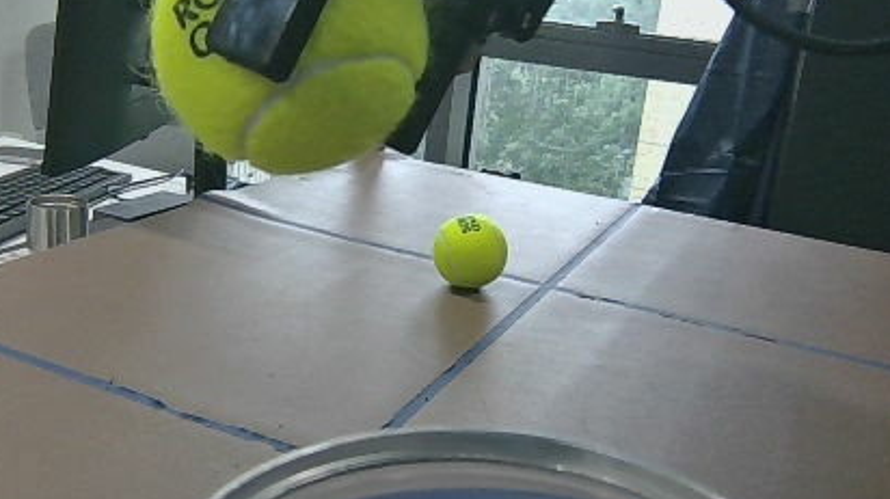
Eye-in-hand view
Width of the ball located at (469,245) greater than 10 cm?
no
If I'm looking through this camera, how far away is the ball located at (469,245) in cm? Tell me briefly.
It's 87.9 cm away.
